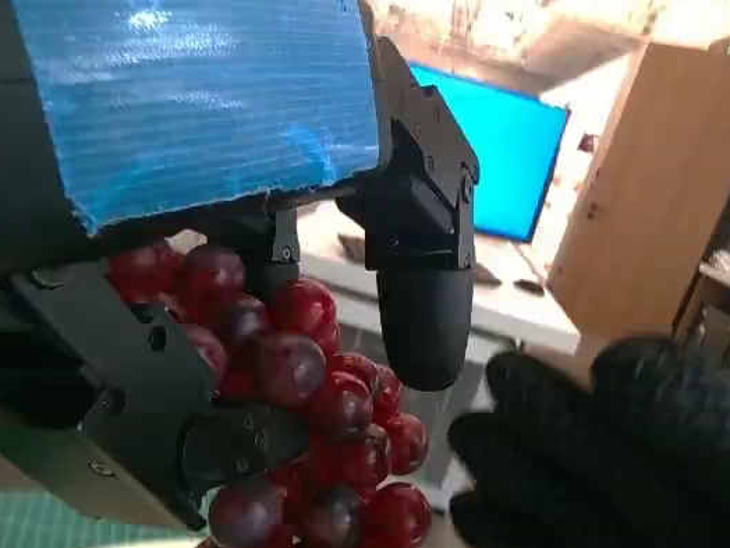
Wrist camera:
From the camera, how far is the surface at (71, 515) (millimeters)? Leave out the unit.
430

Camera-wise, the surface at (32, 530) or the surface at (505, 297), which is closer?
surface at (32, 530)

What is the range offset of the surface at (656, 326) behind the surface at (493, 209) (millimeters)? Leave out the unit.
1922

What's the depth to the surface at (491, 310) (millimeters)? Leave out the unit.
1178

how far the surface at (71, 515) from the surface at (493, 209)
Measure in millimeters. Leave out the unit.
1115

